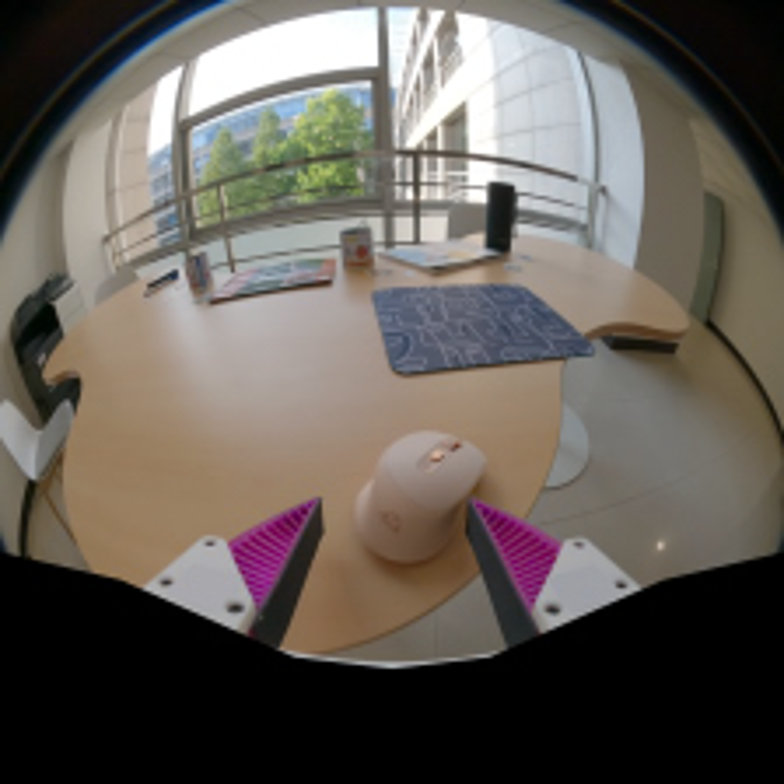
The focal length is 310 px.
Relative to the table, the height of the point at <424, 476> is 44 mm.
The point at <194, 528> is 0 mm above the table.
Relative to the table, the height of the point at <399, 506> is 38 mm.
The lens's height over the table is 203 mm.
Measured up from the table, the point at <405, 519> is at 35 mm.
